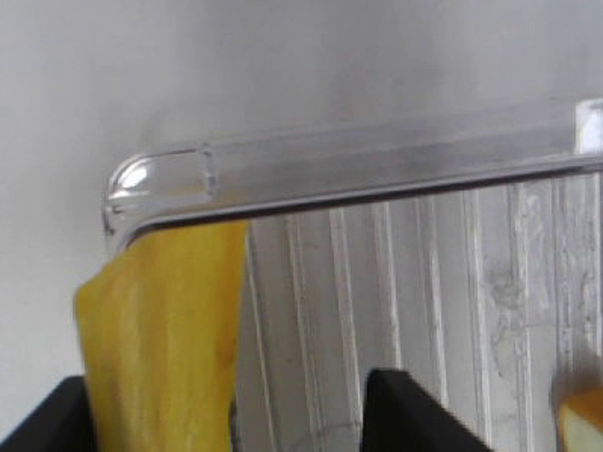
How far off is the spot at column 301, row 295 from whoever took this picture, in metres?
0.195 metres, roughly.
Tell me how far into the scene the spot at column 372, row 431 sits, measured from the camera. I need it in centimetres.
Approximately 11.4 centimetres.
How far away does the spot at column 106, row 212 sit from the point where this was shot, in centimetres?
It's about 18.2 centimetres away.
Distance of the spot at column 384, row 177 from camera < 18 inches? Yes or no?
Yes.
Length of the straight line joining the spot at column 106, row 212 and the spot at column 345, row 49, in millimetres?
71 millimetres
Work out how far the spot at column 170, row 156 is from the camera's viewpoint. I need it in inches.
7.2 inches.
